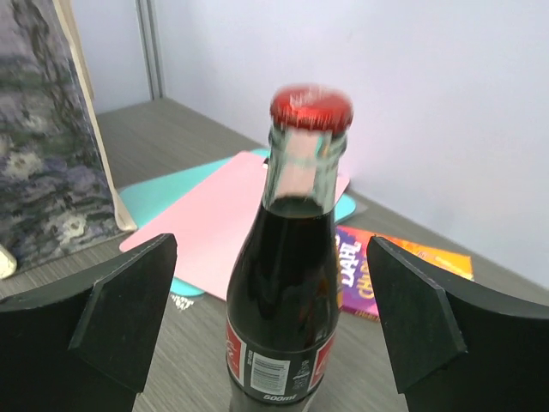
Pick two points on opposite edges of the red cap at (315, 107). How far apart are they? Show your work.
Actual size ≈ 2.7 cm
Opposite edges: (271, 103), (352, 111)
Apparent size = sqrt((352 - 271)^2 + (111 - 103)^2) = 81 px
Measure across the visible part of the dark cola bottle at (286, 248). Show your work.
Actual size ≈ 4.3 cm
Opposite edges: (242, 246), (336, 252)
Apparent size = sqrt((336 - 242)^2 + (252 - 246)^2) = 94 px
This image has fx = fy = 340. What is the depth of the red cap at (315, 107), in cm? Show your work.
Depth = focal length * actual size / apparent size = 340 * 2.7 / 81 = 11.3 cm
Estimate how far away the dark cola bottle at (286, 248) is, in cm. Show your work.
Depth = focal length * actual size / apparent size = 340 * 4.3 / 94 = 15.6 cm
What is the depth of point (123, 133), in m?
0.67
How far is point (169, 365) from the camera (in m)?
0.32
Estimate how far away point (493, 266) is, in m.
0.45
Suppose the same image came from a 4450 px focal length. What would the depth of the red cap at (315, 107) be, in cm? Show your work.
Depth = focal length * actual size / apparent size = 4450 * 2.7 / 81 = 148.3 cm
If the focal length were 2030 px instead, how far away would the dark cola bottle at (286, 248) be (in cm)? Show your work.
Depth = focal length * actual size / apparent size = 2030 * 4.3 / 94 = 92.9 cm
